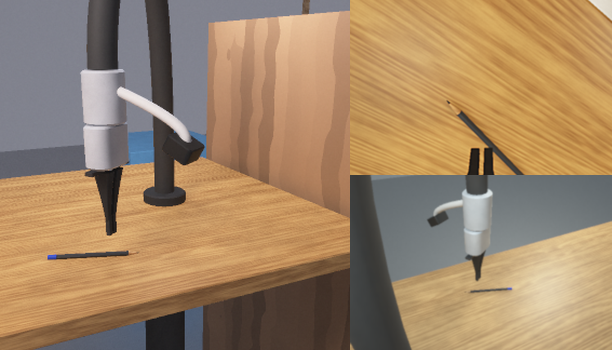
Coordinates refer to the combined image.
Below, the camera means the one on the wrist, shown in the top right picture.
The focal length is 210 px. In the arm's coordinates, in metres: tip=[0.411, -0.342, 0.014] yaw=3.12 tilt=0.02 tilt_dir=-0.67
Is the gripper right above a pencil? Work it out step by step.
Pencil: pixel (490, 143)
Going straight down, the gripper lands at: (483, 121)
Error right in the image: about 0.005 m
Error up in the image: about -0.023 m
Image right, in the arm's axes = (cos(yaw), sin(yaw)) = (cos(3.12), sin(3.12)) = (-1.000, 0.022)
Image up, in the arm's axes = (-sin(yaw), cos(yaw)) = (-0.022, -1.000)
Move = error right * image right + error up * image up = 0.005 * (-1.000, 0.022) + (-0.023) * (-0.022, -1.000) = (-0.004, 0.023) m
New position = tip + move = (0.411, -0.342) + (-0.004, 0.023) = (0.407, -0.319) m
Distance to move = sqrt((-0.004)^2 + 0.023^2) = 0.023 m
Lined up (within 0.02 m)? 0.023 >= 0.02, so no
